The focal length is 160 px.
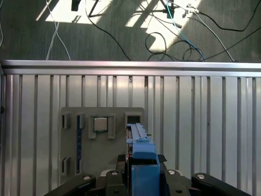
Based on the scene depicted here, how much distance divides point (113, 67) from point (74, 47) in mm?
981

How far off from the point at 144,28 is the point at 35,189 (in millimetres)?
1215

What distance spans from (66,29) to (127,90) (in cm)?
110.4

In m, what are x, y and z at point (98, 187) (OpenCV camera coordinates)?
(-0.020, 0.057, 0.104)

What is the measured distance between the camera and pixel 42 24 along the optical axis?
1254mm

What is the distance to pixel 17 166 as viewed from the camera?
1.328 feet

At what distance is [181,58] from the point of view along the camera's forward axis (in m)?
1.267

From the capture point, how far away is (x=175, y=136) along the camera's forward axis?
41.1 cm

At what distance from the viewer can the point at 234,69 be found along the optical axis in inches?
16.23

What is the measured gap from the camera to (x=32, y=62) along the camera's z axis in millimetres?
408

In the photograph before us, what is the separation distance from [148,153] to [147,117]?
285 millimetres

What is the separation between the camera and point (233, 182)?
0.409m

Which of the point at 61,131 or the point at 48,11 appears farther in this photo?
the point at 48,11

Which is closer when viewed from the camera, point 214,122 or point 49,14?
point 214,122

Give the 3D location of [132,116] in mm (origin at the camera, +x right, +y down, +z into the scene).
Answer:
(7, 38, 374)

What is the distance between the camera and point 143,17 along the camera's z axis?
1.263 metres

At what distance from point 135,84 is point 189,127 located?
0.176 metres

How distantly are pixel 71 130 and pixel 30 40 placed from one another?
1.192 meters

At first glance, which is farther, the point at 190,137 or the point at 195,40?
the point at 195,40

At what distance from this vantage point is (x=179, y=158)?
40.9 centimetres

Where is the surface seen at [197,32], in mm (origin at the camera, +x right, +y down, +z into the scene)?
(542, -537, 1272)
